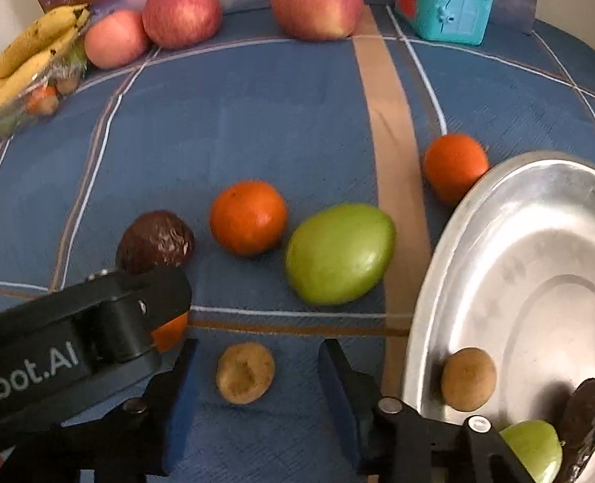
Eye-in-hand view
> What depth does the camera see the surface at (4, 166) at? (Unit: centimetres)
I'd estimate 22.7 cm.
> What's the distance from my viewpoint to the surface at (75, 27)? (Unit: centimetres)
22.1 cm.
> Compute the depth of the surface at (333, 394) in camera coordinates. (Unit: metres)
0.092 m from the camera.
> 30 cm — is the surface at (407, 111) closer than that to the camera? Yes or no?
yes
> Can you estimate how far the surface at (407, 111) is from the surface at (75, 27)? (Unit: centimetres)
35.2 cm
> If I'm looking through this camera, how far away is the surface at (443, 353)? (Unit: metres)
Roughly 0.116 m.
